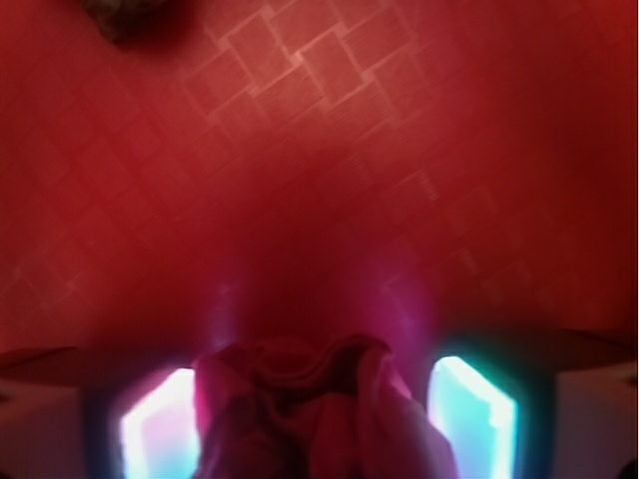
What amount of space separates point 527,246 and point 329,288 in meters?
0.039

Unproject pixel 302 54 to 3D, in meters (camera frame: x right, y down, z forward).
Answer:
(0.000, -0.031, 0.053)

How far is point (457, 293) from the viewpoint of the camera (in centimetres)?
6.3

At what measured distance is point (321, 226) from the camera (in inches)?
2.37

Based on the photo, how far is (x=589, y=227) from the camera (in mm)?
60

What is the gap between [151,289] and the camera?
0.063 m

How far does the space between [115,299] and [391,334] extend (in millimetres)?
55

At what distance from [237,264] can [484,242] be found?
0.047 metres

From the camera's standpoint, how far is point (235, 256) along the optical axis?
6.2 centimetres

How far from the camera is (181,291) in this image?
0.063 m

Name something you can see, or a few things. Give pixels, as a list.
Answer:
- red paper (320, 408)
- rock (125, 15)

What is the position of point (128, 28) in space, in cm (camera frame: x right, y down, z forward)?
(-2.6, -3.3, 4.7)

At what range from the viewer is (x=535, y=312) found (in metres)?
0.064

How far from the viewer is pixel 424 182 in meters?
0.058

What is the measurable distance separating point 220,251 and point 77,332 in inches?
1.43
